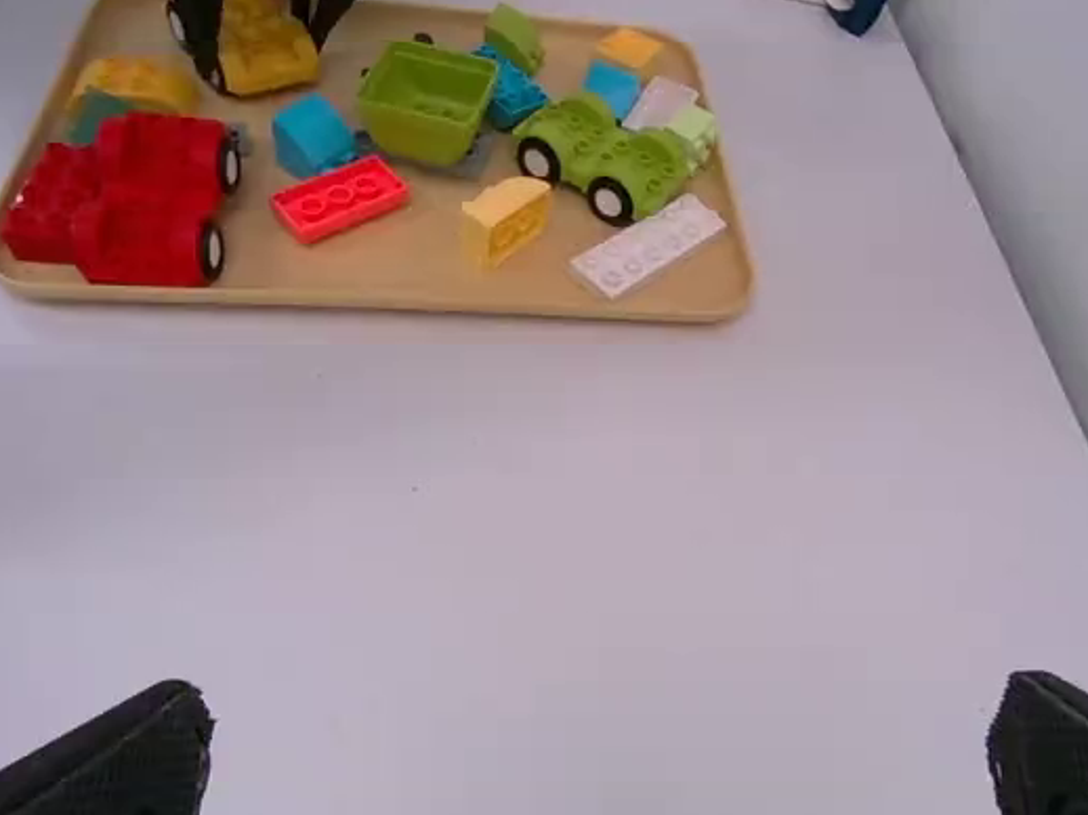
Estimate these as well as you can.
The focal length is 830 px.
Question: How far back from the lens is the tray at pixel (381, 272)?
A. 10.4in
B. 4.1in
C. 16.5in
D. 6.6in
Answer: C

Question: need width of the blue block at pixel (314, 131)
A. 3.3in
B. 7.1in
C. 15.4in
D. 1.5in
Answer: D

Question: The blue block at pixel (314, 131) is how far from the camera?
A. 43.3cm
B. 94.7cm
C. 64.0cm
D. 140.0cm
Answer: A

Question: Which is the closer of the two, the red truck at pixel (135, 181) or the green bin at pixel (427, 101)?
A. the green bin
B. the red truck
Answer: B

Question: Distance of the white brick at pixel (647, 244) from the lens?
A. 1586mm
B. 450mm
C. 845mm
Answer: B

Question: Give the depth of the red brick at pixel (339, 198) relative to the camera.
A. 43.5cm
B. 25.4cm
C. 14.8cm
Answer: A

